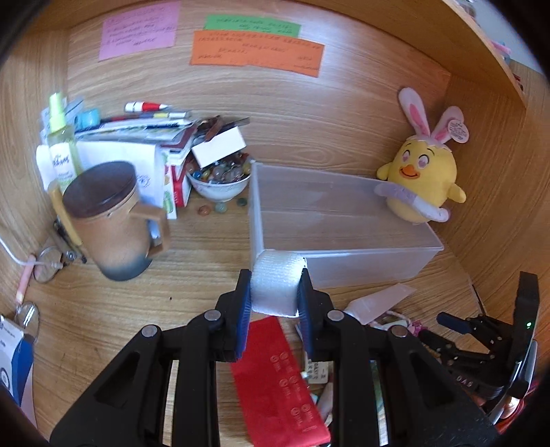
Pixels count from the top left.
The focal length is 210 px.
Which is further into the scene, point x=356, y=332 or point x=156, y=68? Point x=156, y=68.
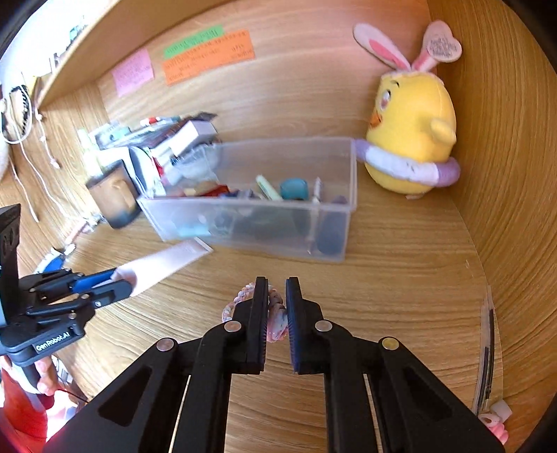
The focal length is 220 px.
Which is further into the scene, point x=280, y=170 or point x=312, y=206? Point x=280, y=170.
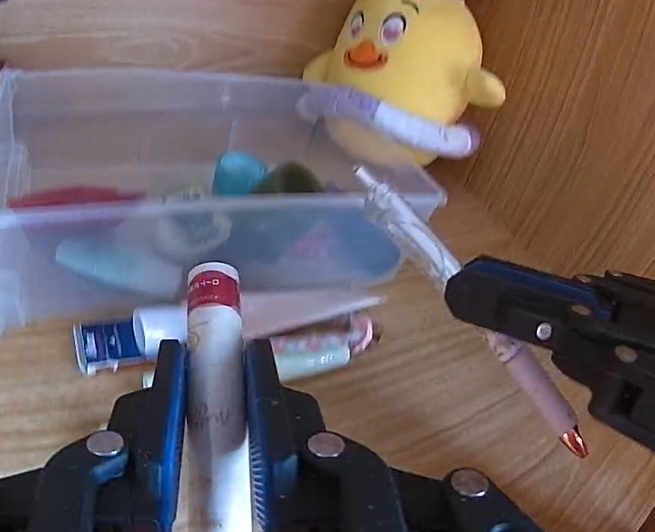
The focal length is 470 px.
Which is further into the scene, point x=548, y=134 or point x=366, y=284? Point x=548, y=134.
